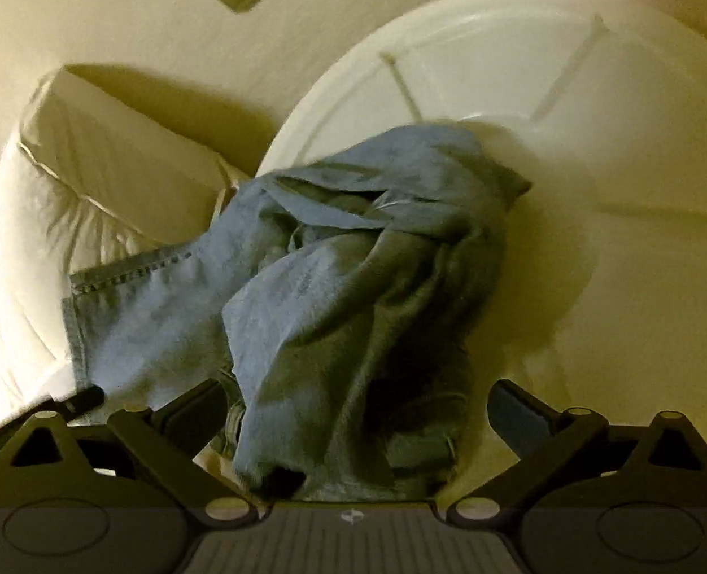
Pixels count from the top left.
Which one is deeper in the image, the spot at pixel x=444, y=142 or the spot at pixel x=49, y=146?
I'd go with the spot at pixel x=49, y=146.
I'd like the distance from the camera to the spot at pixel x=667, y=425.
It's roughly 7.0 cm from the lens.
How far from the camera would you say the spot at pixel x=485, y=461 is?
Close to 22.7 cm.
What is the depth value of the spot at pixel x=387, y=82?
Depth: 34.8 cm.
